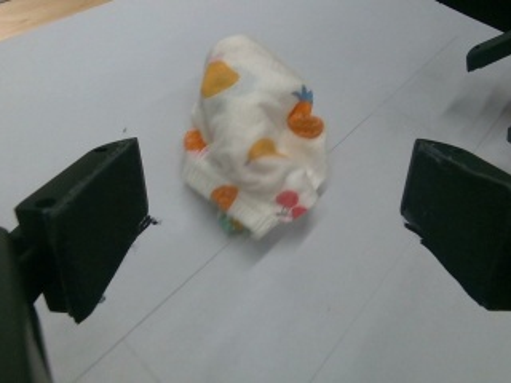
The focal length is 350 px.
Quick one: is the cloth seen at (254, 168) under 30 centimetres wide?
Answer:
yes
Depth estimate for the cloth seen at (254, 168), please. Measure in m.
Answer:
0.217 metres
